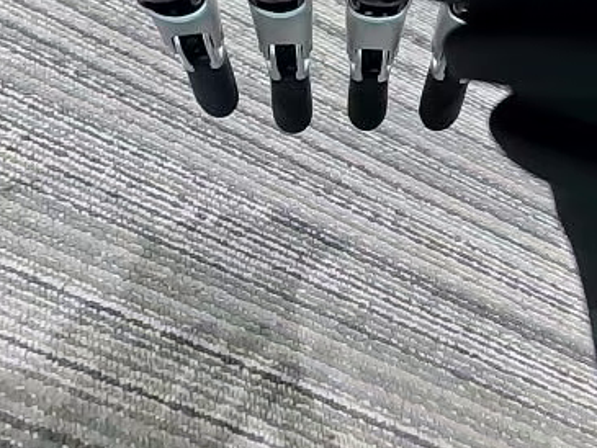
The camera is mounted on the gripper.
Prompt: Checking: how far is the spot at [144, 35] from my camera right now (millimeters)? Just the number.
Response: 287

Prompt: What depth does the camera see the spot at [247, 208] at (millimeters)? Just the number.
Response: 259

Prompt: Tell me which of the spot at [84, 322] and the spot at [79, 49] is more distant from the lens.
Response: spot at [79, 49]

Prompt: What distance separates the spot at [54, 143] from the camera (millimeters)? Just the number.
Response: 243

